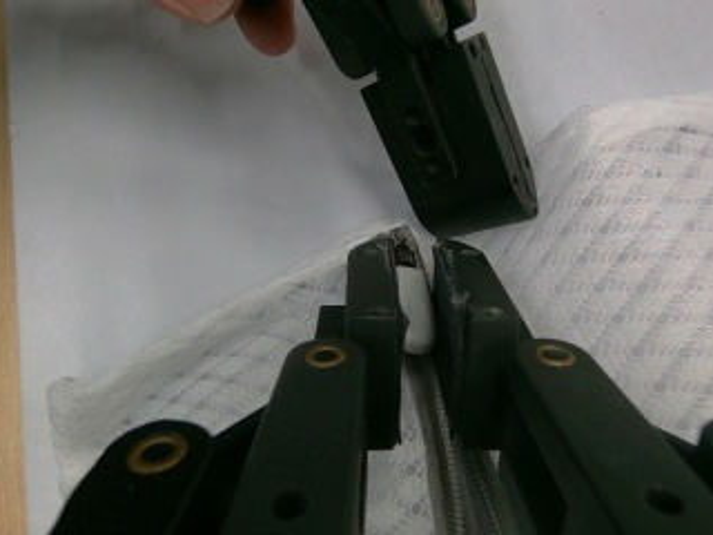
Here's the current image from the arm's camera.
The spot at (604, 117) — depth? 0.099 metres
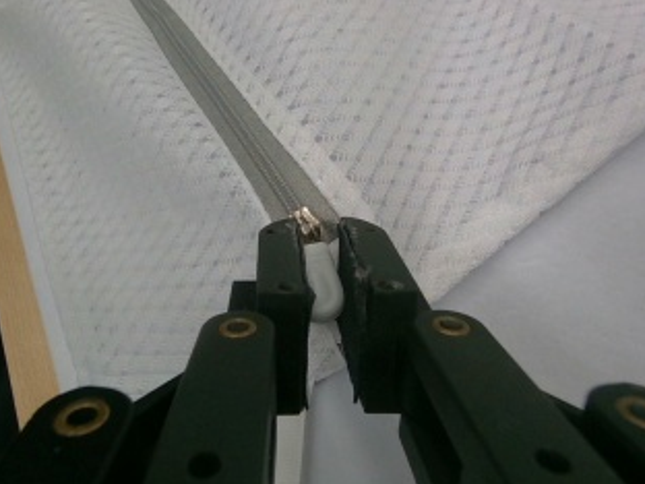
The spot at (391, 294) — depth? 0.075 metres
